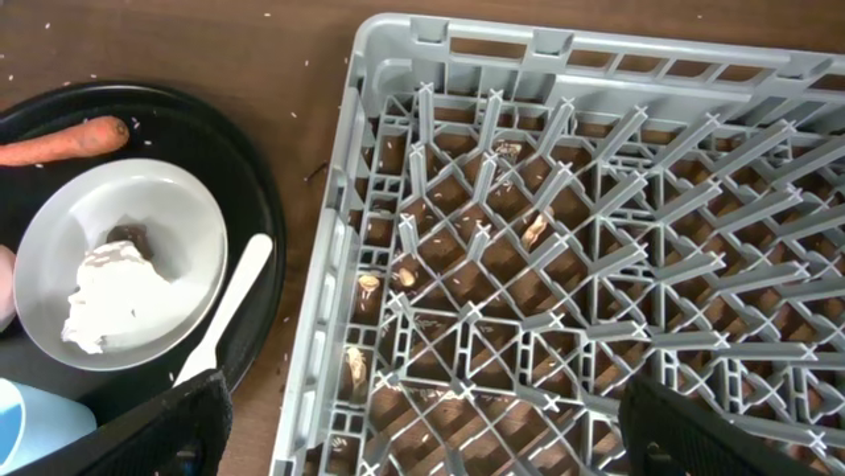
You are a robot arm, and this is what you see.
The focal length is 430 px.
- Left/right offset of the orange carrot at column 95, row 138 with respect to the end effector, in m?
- My estimate is 0.30 meters to the left.
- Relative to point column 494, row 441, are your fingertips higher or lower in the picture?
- The fingertips are higher in the picture.
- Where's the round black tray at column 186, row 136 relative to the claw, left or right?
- From what I can see, left.
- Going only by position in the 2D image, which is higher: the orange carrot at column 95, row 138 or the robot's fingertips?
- In the 2D image, the orange carrot at column 95, row 138 appears higher than the robot's fingertips.
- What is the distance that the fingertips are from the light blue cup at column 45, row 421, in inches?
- That's about 13 inches.
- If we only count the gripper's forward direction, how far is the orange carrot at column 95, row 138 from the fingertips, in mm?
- Approx. 319 millimeters.
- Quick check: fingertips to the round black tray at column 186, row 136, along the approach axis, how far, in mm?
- 349 millimeters or so.
